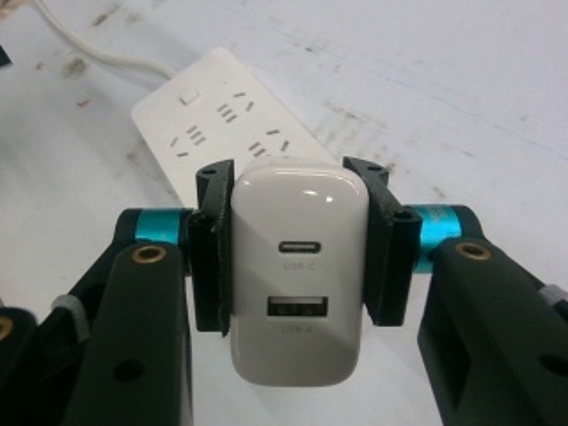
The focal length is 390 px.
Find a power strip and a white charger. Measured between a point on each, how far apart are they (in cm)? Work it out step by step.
Power strip: pixel (212, 119), depth: about 25.5 cm
White charger: pixel (300, 199), depth: about 9.6 cm
Gap in the image plane: about 7.1 cm
Depth gap = 25.5 - 9.6 = 15.9 cm
Straight-line distance = sqrt(gap in the image plane^2 + depth gap^2) = sqrt(7.1^2 + 15.9^2) = 17.4 cm
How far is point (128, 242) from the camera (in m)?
0.091
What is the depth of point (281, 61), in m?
0.298
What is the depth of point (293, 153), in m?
0.223
